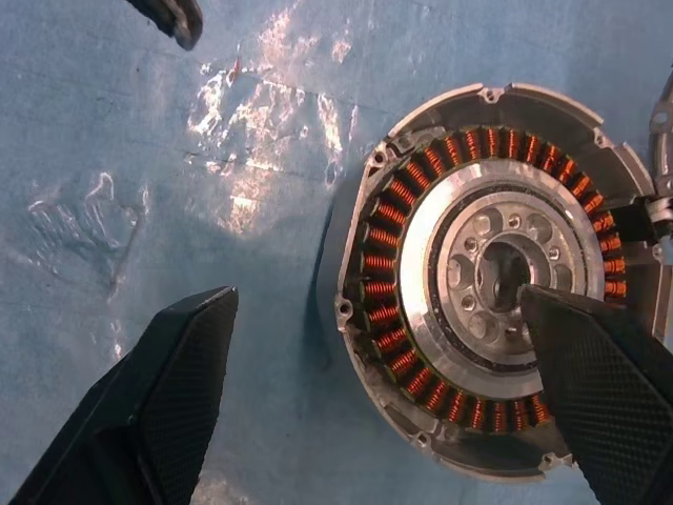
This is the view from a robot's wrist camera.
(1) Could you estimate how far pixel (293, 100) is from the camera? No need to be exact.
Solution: 12 centimetres
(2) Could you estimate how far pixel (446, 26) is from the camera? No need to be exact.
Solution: 14 centimetres
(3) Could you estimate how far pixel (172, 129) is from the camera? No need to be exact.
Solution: 11 centimetres
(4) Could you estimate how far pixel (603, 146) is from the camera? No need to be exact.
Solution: 11 centimetres
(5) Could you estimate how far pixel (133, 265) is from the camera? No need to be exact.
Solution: 11 centimetres
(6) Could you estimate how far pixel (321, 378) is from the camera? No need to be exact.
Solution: 12 centimetres
